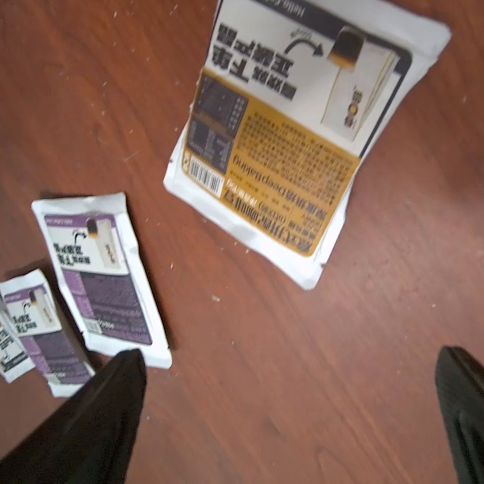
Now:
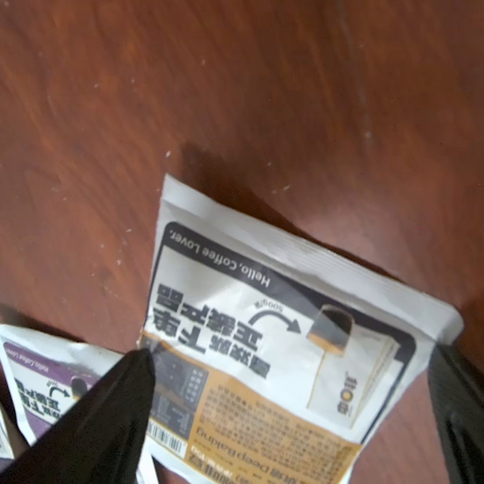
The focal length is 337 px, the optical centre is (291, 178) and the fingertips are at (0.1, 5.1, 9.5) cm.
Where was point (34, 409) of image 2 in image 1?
[67, 264]
